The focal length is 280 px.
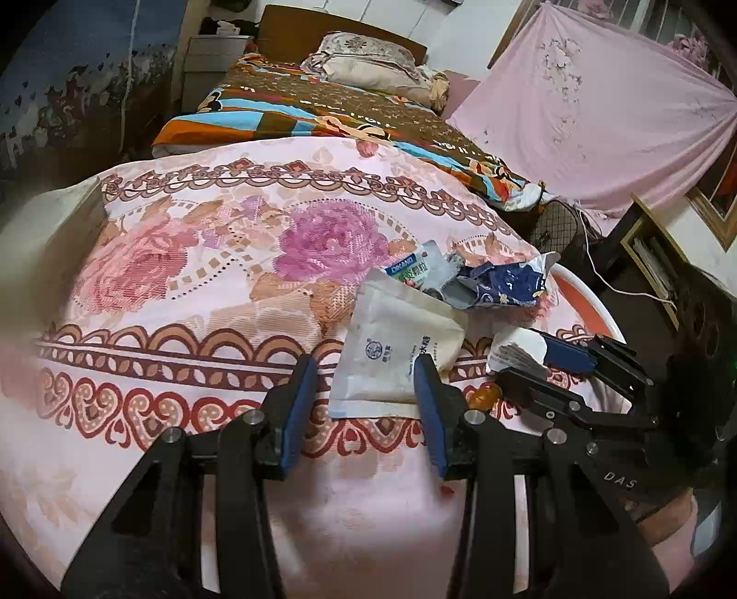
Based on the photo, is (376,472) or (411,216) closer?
(376,472)

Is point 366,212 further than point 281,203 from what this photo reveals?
Yes

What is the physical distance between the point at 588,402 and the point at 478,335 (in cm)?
10.4

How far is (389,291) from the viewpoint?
0.384 feet

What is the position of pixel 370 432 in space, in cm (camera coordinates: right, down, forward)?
(0.3, 5.7, 10.6)

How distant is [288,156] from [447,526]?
0.910 feet

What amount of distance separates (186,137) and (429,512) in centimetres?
57.8

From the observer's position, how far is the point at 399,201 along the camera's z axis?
0.223 metres

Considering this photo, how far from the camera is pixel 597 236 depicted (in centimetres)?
73.9

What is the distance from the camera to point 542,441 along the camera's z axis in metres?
0.063

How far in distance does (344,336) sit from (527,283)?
0.149 m

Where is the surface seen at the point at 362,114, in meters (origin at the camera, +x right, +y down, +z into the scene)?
(-0.006, -0.713, 0.967)

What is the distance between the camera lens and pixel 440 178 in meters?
0.286

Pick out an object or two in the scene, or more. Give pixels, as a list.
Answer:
- small teal-labelled clear packet (415, 270)

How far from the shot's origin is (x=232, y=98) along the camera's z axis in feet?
2.021

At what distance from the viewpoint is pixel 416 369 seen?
11.2 cm

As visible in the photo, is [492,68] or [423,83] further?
[423,83]

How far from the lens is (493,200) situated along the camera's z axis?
73.2cm
